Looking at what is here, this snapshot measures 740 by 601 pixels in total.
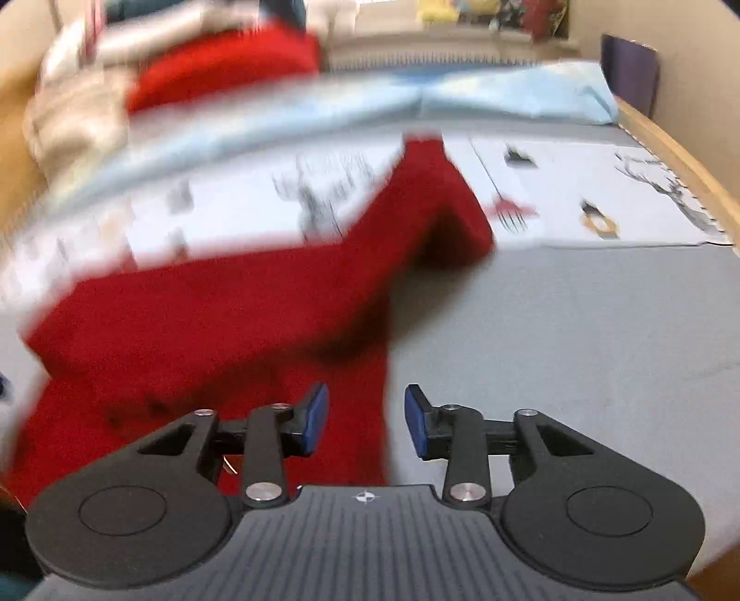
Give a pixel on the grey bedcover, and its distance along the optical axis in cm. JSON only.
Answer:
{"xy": [578, 333], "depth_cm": 29.6}

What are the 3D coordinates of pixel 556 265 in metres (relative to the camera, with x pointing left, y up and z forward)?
(-0.216, 0.052, 0.353)

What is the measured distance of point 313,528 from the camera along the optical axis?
48mm

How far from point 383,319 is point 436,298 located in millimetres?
61

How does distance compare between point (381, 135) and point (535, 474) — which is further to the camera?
point (381, 135)

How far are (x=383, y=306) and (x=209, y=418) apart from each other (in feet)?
0.862

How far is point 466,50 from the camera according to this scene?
101.1 centimetres

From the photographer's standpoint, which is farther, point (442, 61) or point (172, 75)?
point (442, 61)

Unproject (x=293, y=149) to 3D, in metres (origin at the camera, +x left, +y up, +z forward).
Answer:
(0.145, 0.319, 0.627)

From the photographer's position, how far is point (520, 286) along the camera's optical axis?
13.45 inches

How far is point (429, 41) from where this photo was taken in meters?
1.001

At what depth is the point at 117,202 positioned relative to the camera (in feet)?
2.141

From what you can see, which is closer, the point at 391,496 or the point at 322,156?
the point at 391,496

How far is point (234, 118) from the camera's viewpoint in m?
0.787

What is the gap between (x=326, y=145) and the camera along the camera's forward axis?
0.614 m

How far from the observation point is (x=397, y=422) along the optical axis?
269 millimetres

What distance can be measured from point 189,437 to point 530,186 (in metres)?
0.522

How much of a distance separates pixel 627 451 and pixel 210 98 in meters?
1.082

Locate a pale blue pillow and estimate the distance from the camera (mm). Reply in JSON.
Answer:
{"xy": [532, 93], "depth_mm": 632}
